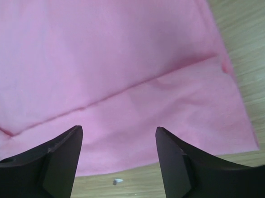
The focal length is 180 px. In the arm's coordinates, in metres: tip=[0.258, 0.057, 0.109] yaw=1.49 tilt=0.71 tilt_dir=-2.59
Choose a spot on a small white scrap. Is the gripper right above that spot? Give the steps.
Small white scrap: at (117, 181)
Going straight down, the gripper lands at: (151, 101)
Error right in the picture: about -0.051 m
Error up in the picture: about -0.150 m
Picture right, in the arm's axes = (cos(yaw), sin(yaw)) = (cos(1.49), sin(1.49)) = (0.081, 0.997)
Picture up, in the arm's axes = (-sin(yaw), cos(yaw)) = (-0.997, 0.081)
Move = error right * picture right + error up * picture up = -0.051 * (0.081, 0.997) + (-0.150) * (-0.997, 0.081) = (0.145, -0.063) m
New position = tip + move = (0.258, 0.057) + (0.145, -0.063) = (0.403, -0.006) m
Length of the move = sqrt(0.145^2 + (-0.063)^2) = 0.158 m
Lined up (within 0.02 m)? 0.158 >= 0.02, so no
